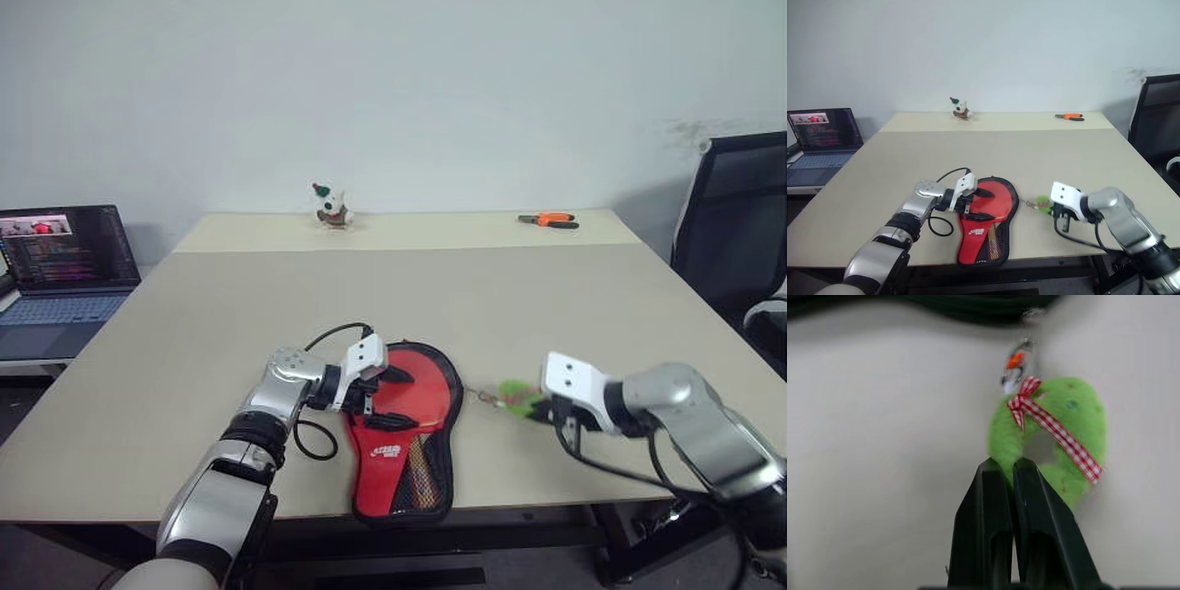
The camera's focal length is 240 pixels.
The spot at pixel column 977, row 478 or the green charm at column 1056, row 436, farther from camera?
The green charm at column 1056, row 436 is the more distant one.

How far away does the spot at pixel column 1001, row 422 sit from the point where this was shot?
Depth: 3.7in.

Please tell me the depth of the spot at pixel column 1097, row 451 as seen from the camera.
It's 3.9in away.

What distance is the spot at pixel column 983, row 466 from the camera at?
I'd estimate 3.2in.

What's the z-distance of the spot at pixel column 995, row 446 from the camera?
3.5in.

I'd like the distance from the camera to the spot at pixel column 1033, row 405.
The camera is 3.9in from the spot at pixel column 1033, row 405.

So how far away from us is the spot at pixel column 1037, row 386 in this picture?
Around 4.1in.

